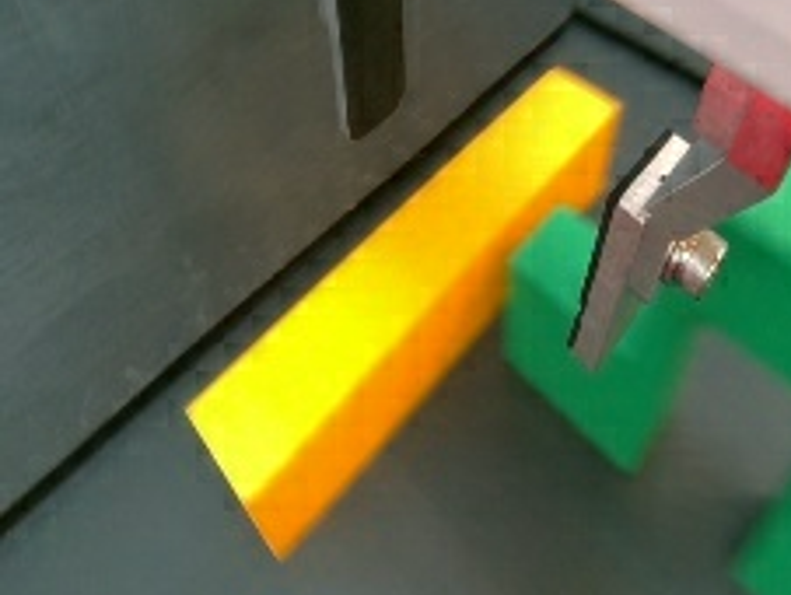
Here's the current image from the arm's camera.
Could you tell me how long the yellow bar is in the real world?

0.197 metres

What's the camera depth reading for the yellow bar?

0.176 metres

